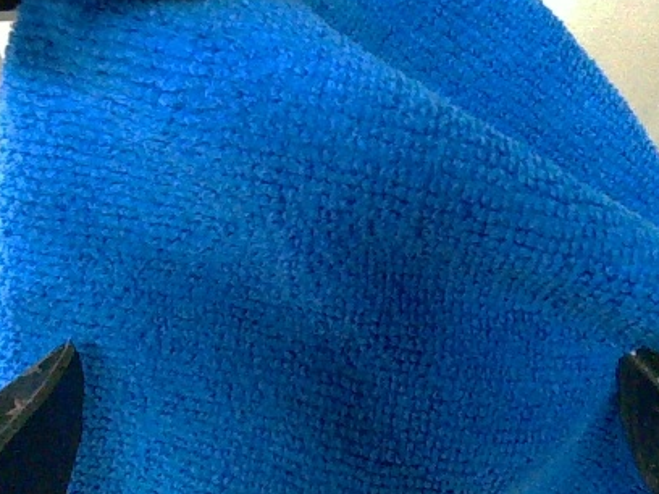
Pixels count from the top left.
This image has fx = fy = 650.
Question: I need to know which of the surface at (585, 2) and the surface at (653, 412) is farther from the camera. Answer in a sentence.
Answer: The surface at (585, 2) is deeper.

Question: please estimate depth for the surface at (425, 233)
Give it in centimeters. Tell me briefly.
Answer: About 9.1cm.

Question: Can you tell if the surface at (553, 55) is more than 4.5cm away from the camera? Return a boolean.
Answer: True

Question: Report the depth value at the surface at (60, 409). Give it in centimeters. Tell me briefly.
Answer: Roughly 9.1cm from the viewpoint.

